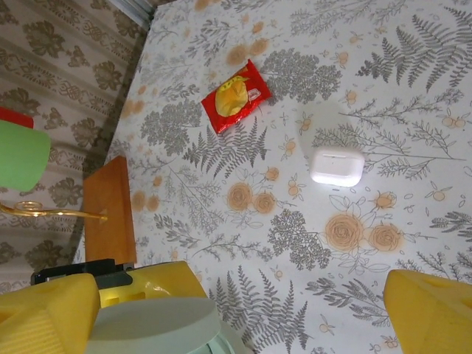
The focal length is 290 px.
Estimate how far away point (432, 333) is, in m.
0.07
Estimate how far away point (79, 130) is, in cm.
63.6
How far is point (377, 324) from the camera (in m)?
0.28
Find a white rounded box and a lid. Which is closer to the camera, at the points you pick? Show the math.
White rounded box: pixel (336, 167), depth ≈ 31.9 cm
Lid: pixel (155, 324), depth ≈ 9.1 cm
Compare the depths: 9.1 < 31.9
Closer: lid
